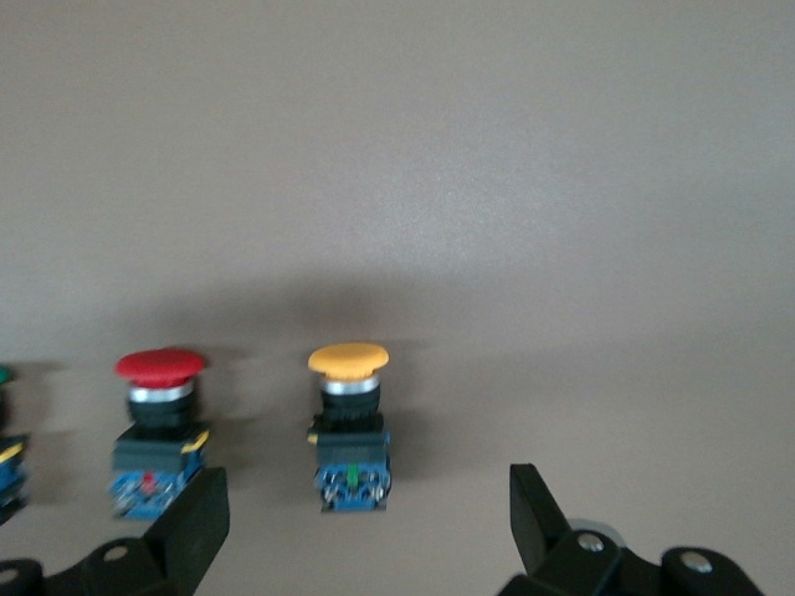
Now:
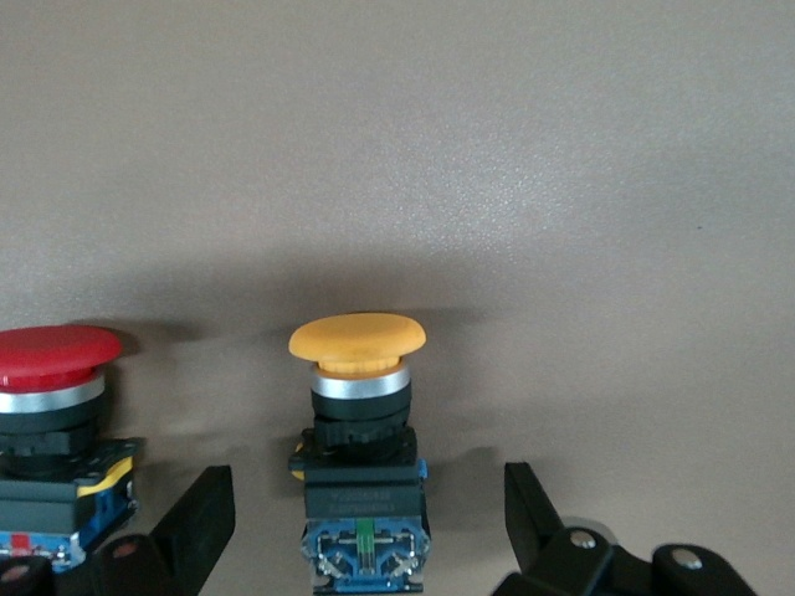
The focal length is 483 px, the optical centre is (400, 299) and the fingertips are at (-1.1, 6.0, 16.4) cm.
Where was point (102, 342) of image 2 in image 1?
[193, 359]
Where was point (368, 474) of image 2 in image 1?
[354, 438]
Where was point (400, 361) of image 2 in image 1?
[373, 372]
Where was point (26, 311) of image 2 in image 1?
[141, 333]
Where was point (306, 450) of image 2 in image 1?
[317, 425]
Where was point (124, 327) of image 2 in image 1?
[202, 349]
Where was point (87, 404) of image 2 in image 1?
[185, 398]
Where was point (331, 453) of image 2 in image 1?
[332, 426]
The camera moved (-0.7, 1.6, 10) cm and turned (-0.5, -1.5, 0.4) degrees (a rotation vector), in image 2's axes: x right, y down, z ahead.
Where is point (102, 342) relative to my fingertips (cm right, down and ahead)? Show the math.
Same point in image 1: (193, 359)
Lens distortion: small
Without the rotation = (193, 359) rotated by (0.5, 1.5, -0.4) degrees = (208, 355)
Parallax in x = 208 − 102 = 106 px
Pixels from centre = 208 − 400 = -192 px
Depth = (focal length × move right − pixels from centre × move ahead) / parallax = (483 × (-0.7) − (-192) × 10) / 106 = (-338.1 − (-1920)) / 106 = 1581.9 / 106 = 14.9 cm
Right of the camera = (x − centre x) × depth / focal length = (102 − 400) × 14.9 / 483 = -9.2 cm
Down from the camera = (y − centre y) × depth / focal length = (342 − 299) × 14.9 / 483 = 1.3 cm
Offset = (right, down, depth) − fingertips = (-9.2, 1.3, 14.9) − (-1.1, 6.0, 16.4) = (-8.1, -4.7, -1.5) cm
Would closing now pinch that exact spot? no
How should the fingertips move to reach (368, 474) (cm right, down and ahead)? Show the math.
Same point in image 1: (354, 438)
Lens distortion: small
Without the rotation = (354, 438) rotated by (0.5, 1.5, -0.4) degrees = (368, 433)
Parallax in y = 433 − 474 = -41 px
Pixels from centre = 433 − 299 = 134 px
Depth = (focal length × move down − pixels from centre × move ahead) / parallax = (483 × 1.6 − 134 × 10) / (-41) = (772.8 − 1340) / (-41) = -567.2 / (-41) = 13.8 cm
Right of the camera = (x − centre x) × depth / focal length = (368 − 400) × 13.8 / 483 = -0.9 cm
Down from the camera = (y − centre y) × depth / focal length = (474 − 299) × 13.8 / 483 = 5.0 cm
Offset = (right, down, depth) − fingertips = (-0.9, 5.0, 13.8) − (-1.1, 6.0, 16.4) = (0.2, -1.0, -2.6) cm
Would closing now pinch that exact spot? maybe
